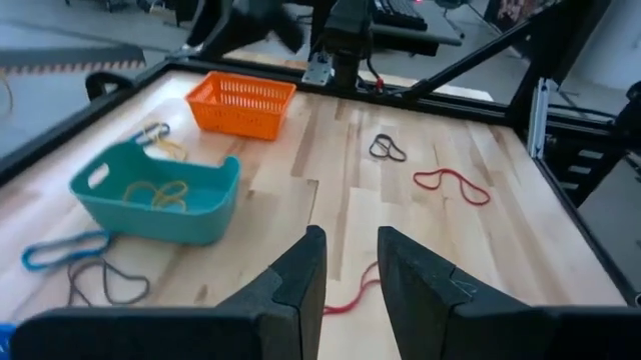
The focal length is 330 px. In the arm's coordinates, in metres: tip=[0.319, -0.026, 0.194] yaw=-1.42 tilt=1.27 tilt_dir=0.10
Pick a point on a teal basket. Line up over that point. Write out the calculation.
Teal basket: at (192, 225)
Spot straight below the gripper: below the picture
Gap right in the picture ≈ -0.114 m
Gap up in the picture ≈ 0.148 m
Picture right, in the arm's axes = (cos(yaw), sin(yaw)) = (cos(-1.42), sin(-1.42)) = (0.150, -0.989)
Picture up, in the arm's axes = (-sin(yaw), cos(yaw)) = (0.989, 0.150)
Move = gap right × picture right + gap up × picture up = -0.114 × (0.150, -0.989) + 0.148 × (0.989, 0.150) = (0.129, 0.135) m
New position = tip + move = (0.319, -0.026) + (0.129, 0.135) = (0.448, 0.109) m
Distance to move = √(0.129² + 0.135²) = 0.187 m
Already lined up (within 0.02 m)? 0.187 ≥ 0.02, so no
